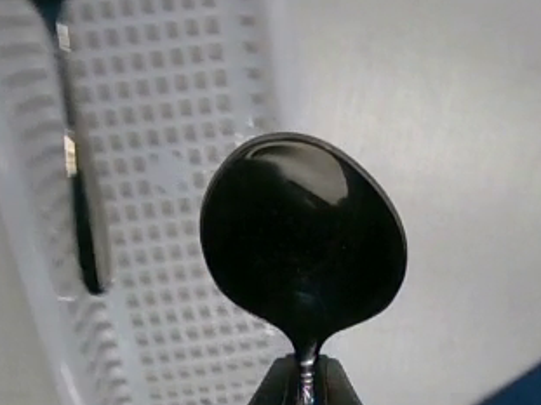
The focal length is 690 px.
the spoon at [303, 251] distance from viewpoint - 12.4 cm
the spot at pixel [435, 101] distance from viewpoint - 28.1 cm
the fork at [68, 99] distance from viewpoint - 27.2 cm
